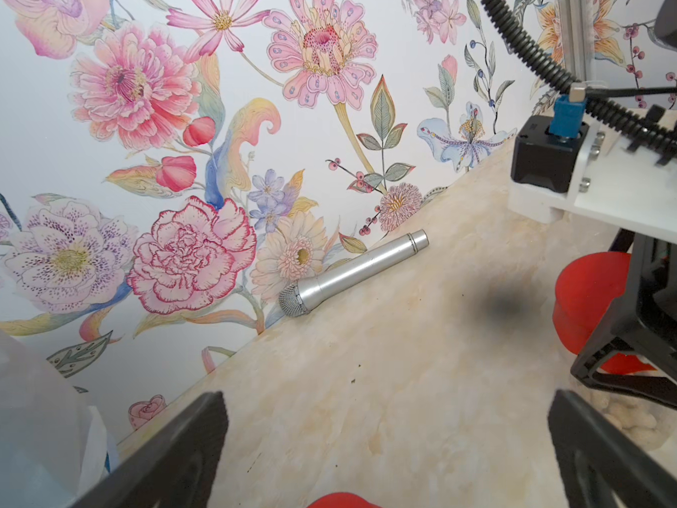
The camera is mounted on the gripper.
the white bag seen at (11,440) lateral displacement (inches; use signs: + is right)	-8.1
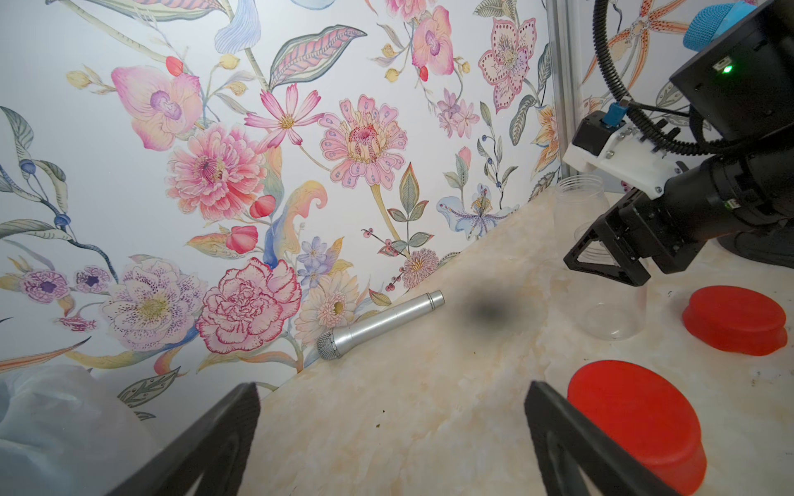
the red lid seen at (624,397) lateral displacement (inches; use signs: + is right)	5.9
